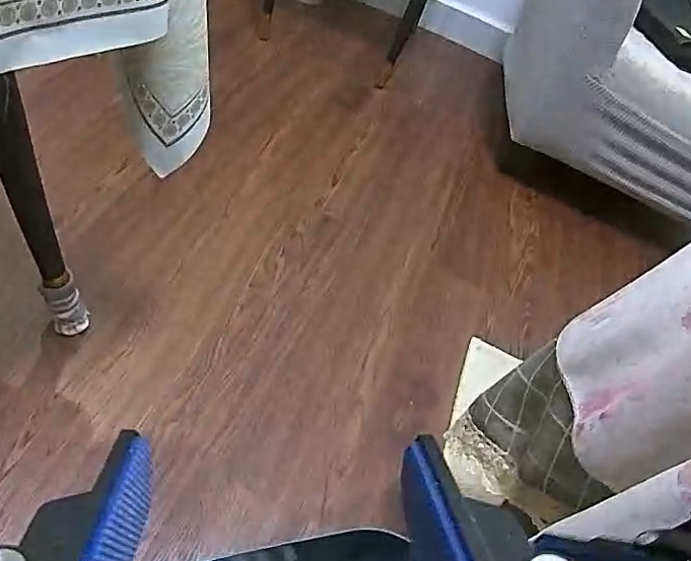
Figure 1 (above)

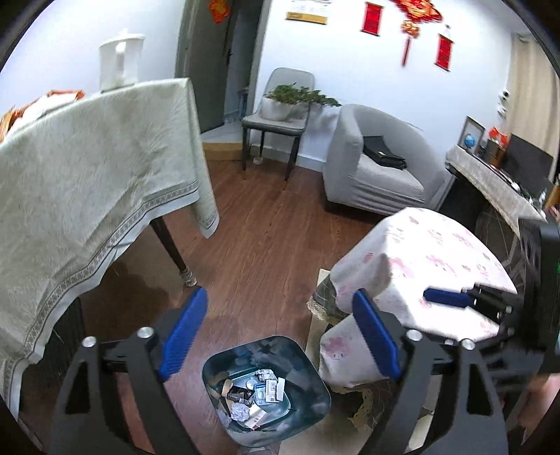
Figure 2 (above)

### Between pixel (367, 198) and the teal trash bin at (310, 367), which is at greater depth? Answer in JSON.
{"estimate": "pixel (367, 198)"}

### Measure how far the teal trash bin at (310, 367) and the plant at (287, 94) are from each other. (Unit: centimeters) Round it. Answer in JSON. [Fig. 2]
{"estimate_cm": 133}

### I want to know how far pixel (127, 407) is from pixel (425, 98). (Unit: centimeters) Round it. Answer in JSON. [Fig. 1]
{"estimate_cm": 100}

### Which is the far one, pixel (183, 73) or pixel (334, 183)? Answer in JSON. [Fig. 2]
{"estimate": "pixel (183, 73)"}

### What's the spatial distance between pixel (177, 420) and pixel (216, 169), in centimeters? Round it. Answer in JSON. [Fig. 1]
{"estimate_cm": 46}

